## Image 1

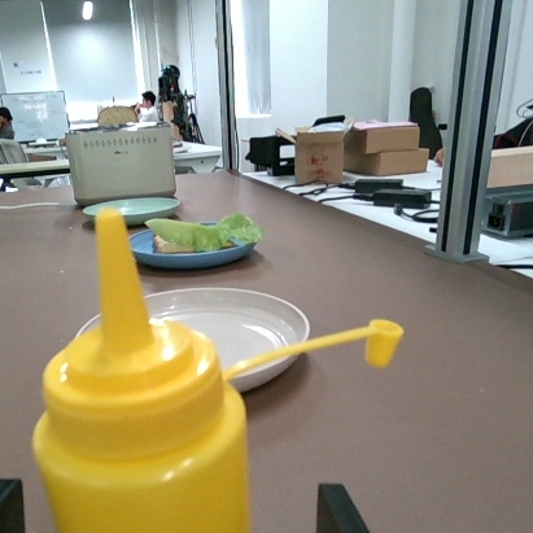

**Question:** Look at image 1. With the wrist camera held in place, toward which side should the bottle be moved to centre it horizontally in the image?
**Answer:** Right.

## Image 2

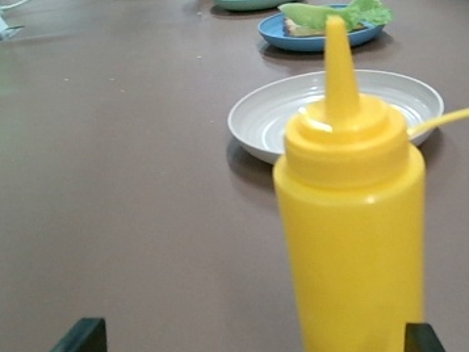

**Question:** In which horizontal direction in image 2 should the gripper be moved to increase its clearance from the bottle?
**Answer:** Left.

